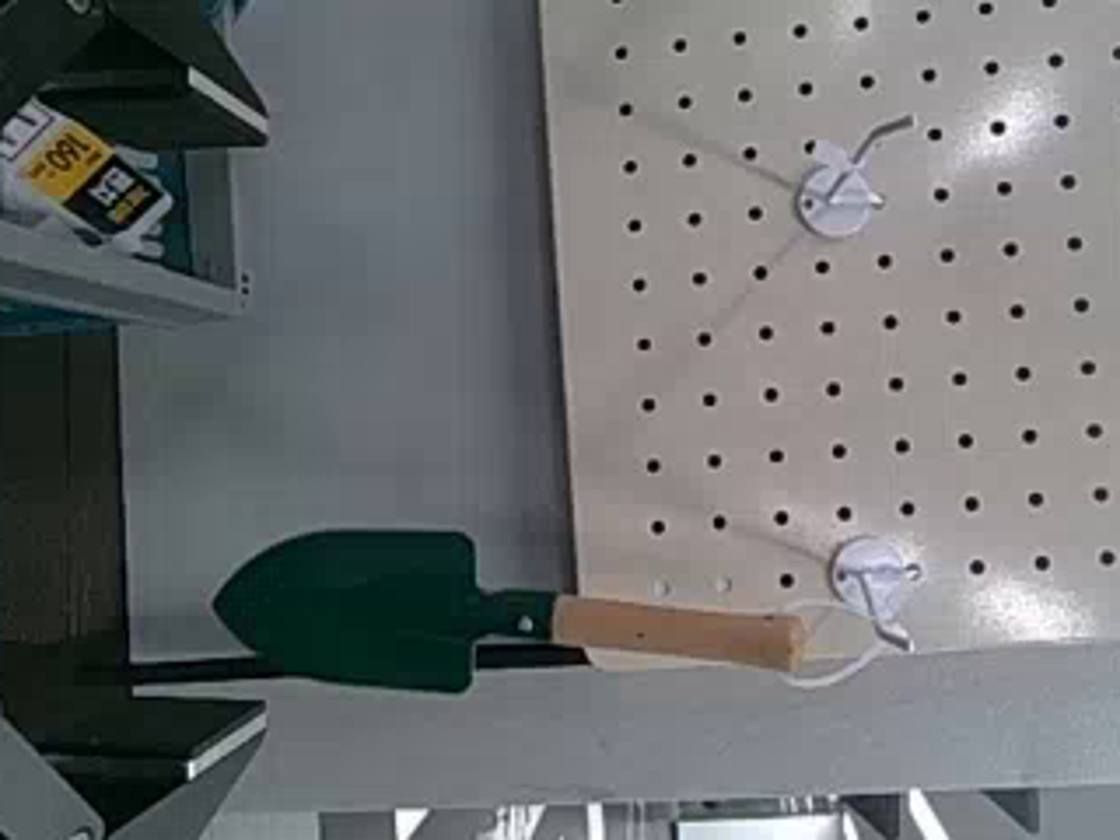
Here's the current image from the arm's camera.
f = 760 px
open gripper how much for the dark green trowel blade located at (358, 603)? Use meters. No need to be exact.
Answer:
A grasp on the dark green trowel blade located at (358, 603) requires a jaw opening of about 0.06 m.
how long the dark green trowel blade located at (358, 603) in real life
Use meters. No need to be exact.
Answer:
The longest visible dimension of the dark green trowel blade located at (358, 603) is 0.10 m.
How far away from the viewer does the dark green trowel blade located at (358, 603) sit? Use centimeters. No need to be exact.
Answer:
Looking through the camera, the dark green trowel blade located at (358, 603) is about 27 cm away.
